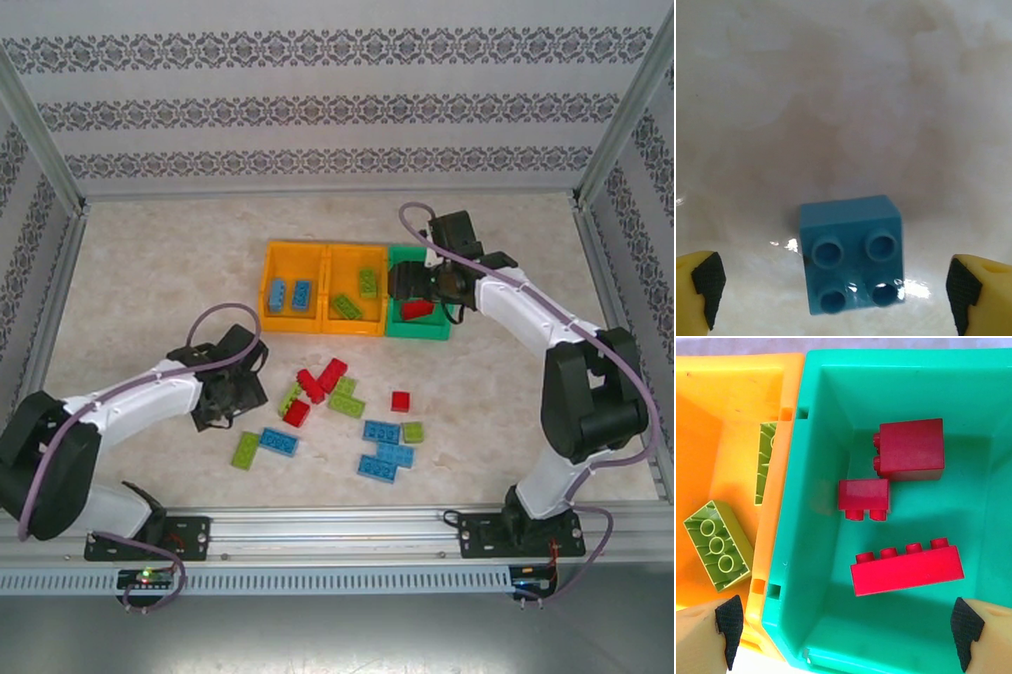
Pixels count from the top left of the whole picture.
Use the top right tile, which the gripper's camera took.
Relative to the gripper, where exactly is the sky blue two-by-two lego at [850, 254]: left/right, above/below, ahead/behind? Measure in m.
0.005 to the right, then 0.007 up, then 0.002 back

